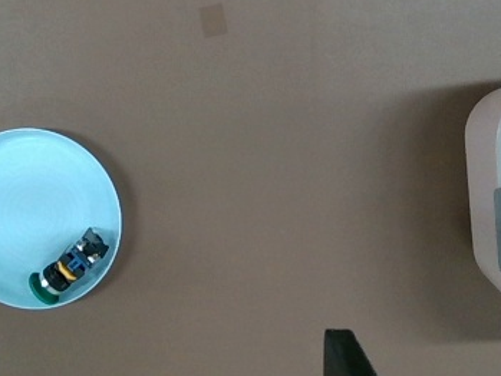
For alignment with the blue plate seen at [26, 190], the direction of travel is left.
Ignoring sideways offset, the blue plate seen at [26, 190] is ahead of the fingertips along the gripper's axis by 0.404 m.
